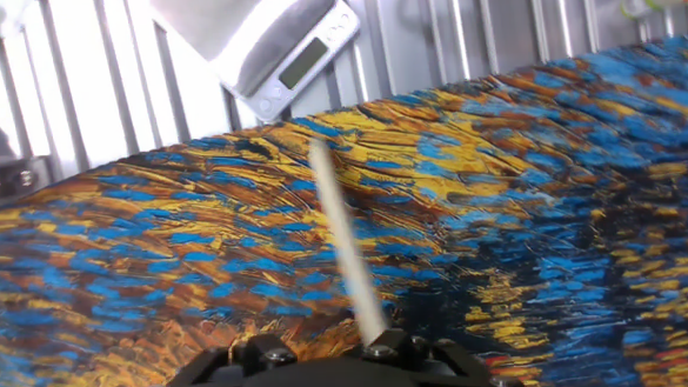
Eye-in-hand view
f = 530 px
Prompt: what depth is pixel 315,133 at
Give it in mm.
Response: 404 millimetres or so.

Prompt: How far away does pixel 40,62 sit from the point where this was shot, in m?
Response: Its depth is about 0.39 metres.

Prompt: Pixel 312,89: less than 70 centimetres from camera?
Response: Yep

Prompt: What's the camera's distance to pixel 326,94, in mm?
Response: That's 403 millimetres.

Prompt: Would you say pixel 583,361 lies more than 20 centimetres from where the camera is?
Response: Yep

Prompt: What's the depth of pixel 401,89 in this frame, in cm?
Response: Roughly 41 centimetres from the viewpoint.

